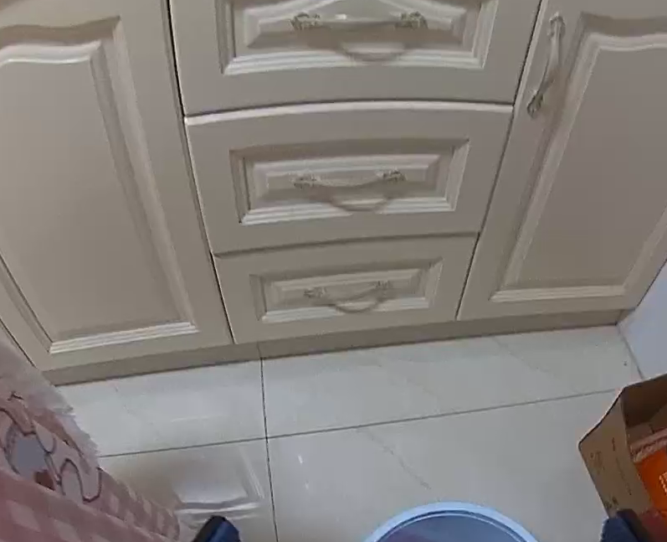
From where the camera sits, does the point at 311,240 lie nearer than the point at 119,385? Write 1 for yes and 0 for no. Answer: 1
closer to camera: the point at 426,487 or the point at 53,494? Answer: the point at 53,494
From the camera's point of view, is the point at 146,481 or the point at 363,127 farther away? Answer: the point at 146,481
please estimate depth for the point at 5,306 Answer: approx. 75.0 cm
